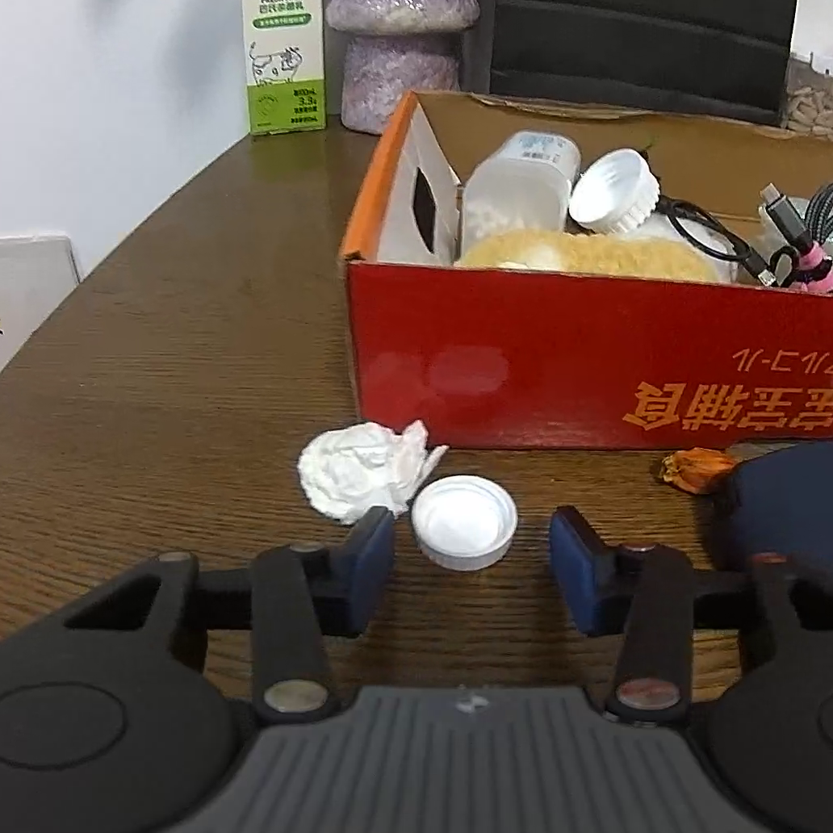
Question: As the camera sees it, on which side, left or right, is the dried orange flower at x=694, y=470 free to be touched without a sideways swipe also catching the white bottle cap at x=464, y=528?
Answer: right

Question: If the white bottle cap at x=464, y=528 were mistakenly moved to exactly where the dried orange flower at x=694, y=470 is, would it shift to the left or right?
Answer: right

